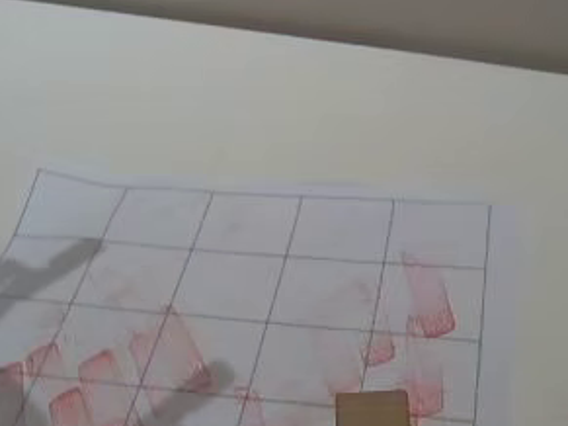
depth from camera for the spot at (x=194, y=305)
a: 29.7 centimetres
b: 48.8 centimetres
a
Say the depth of the spot at (x=514, y=270).
a: 28.0 centimetres
b: 17.8 centimetres
a
Compare the spot at (x=537, y=227) with the spot at (x=241, y=120): which one is closer to the camera?
a: the spot at (x=537, y=227)
b: the spot at (x=241, y=120)
a
The spot at (x=270, y=112) or the spot at (x=414, y=249), which one's closer?
a: the spot at (x=270, y=112)
b: the spot at (x=414, y=249)
b
Along the viewing direction, how far away is the spot at (x=116, y=253)?
a: 15.6 centimetres
b: 31.8 centimetres
b
How far apart, point to point, are the spot at (x=194, y=305) and the spot at (x=270, y=112)?
a: 10.3 centimetres
b: 34.4 centimetres
c: 5.6 centimetres
d: 18.8 centimetres
a
